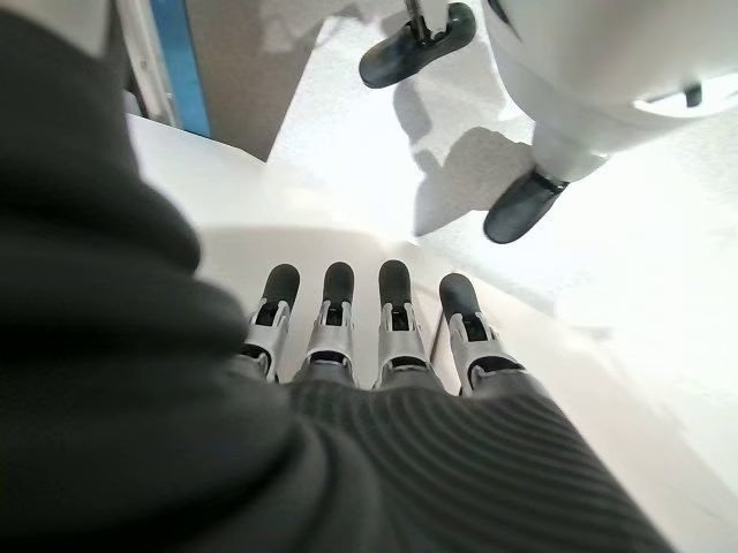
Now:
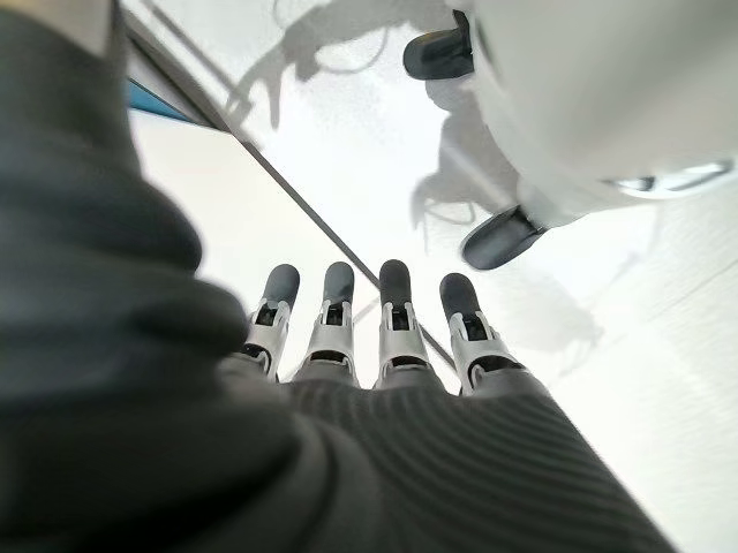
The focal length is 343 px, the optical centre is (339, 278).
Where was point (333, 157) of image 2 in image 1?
[339, 140]
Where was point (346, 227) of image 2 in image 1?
[369, 209]
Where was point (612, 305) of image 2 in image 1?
[691, 206]
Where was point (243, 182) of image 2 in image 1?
[254, 174]
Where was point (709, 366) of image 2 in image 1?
out of view
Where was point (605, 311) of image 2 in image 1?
[686, 215]
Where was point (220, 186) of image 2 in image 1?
[234, 171]
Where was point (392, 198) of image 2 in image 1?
[413, 164]
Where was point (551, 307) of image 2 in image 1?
[625, 228]
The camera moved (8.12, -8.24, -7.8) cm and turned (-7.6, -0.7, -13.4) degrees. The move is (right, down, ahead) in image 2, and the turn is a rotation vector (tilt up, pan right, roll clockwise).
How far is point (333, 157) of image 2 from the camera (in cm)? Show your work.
Same point in image 1: (339, 140)
Lens distortion: small
Without the rotation = (339, 140) rotated by (7.6, 0.7, 13.4) degrees = (383, 89)
Parallax in y = 89 - 157 = -68 px
Pixels from centre = 89 - 278 = -189 px
Depth = (focal length * move down - pixels from centre * move ahead) / parallax = (343 * (-8.24) - (-189) * (-7.8)) / (-68) = (-2826.32 - 1474.2) / (-68) = -4300.52 / (-68) = 63.2 cm
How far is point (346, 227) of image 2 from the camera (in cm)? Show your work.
Same point in image 1: (369, 209)
Lens distortion: small
Without the rotation = (369, 209) rotated by (7.6, 0.7, 13.4) degrees = (395, 170)
Parallax in y = 170 - 227 = -57 px
Pixels from centre = 170 - 278 = -108 px
Depth = (focal length * move down - pixels from centre * move ahead) / parallax = (343 * (-8.24) - (-108) * (-7.8)) / (-57) = (-2826.32 - 842.4) / (-57) = -3668.72 / (-57) = 64.4 cm
